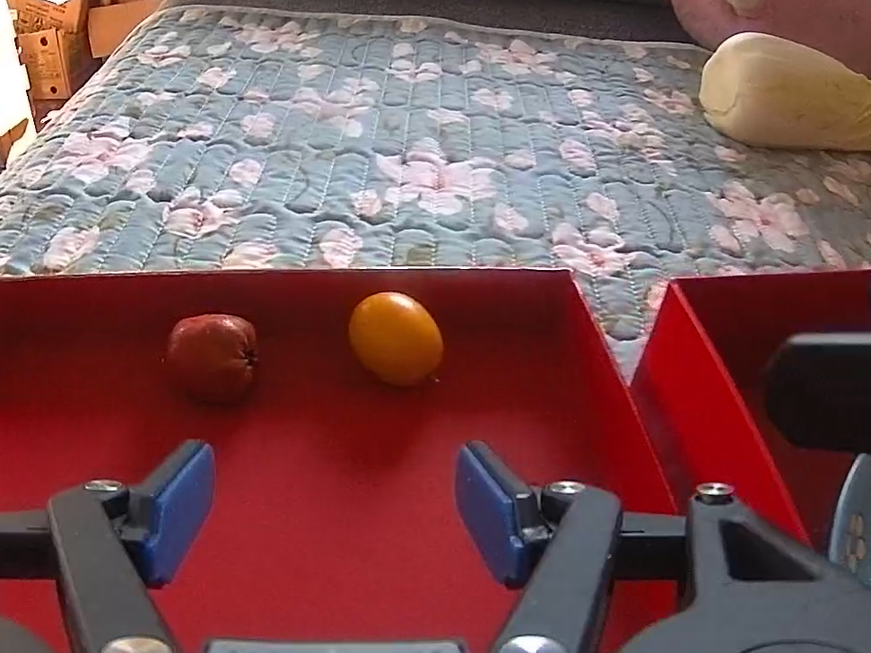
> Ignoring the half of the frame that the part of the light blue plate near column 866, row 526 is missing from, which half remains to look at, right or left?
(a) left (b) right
b
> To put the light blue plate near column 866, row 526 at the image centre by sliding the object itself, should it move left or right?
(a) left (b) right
a
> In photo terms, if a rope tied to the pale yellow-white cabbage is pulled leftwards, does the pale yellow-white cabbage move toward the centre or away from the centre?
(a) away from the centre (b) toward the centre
b
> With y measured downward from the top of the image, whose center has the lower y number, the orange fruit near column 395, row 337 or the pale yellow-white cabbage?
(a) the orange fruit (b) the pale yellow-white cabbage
b
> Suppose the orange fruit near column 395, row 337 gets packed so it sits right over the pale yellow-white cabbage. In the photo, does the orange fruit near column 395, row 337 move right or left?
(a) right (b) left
a
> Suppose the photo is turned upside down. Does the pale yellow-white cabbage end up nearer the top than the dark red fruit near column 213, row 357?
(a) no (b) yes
a
